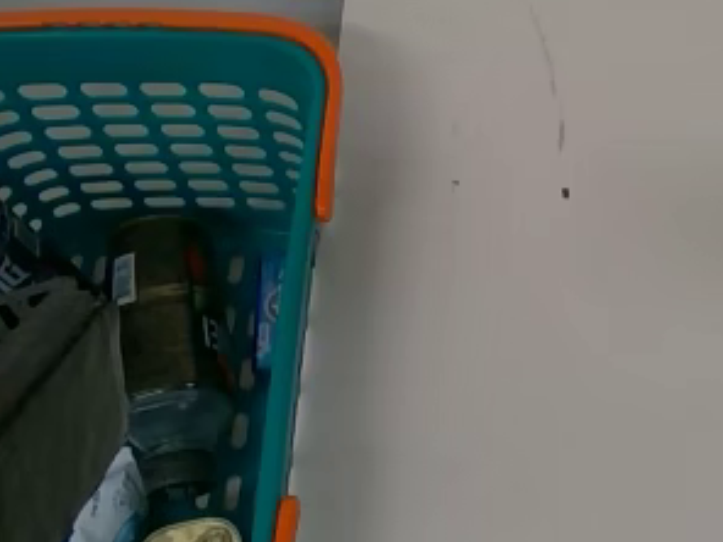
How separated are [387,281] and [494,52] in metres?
0.15

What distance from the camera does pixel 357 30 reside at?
553 mm

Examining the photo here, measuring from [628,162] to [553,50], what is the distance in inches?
3.30

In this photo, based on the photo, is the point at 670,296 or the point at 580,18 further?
the point at 580,18

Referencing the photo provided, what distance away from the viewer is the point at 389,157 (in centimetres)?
51.5

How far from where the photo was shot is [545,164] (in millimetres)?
500

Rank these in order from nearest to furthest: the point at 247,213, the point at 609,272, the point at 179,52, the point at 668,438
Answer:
the point at 668,438, the point at 609,272, the point at 179,52, the point at 247,213

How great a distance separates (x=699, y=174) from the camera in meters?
0.48

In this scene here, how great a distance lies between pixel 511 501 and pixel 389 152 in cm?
19.6

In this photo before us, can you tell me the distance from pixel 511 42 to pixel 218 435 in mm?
289

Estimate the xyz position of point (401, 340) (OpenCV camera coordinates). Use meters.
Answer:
(0.021, 0.034, 0.471)

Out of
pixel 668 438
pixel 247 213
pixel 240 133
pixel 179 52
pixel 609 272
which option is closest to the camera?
pixel 668 438

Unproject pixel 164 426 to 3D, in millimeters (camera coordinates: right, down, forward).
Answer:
(-107, 86, 564)

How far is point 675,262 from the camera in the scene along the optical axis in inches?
18.36

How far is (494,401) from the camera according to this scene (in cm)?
45.2

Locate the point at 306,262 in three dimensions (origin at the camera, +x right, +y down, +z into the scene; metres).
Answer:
(-0.023, -0.004, 0.439)

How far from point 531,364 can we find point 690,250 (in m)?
0.10

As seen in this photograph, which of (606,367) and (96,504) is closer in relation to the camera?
(606,367)

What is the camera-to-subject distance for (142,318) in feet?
1.90

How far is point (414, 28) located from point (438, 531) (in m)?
0.28

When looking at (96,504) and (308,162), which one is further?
(96,504)

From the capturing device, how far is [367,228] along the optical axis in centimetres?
50.0

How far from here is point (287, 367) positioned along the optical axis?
16.30 inches
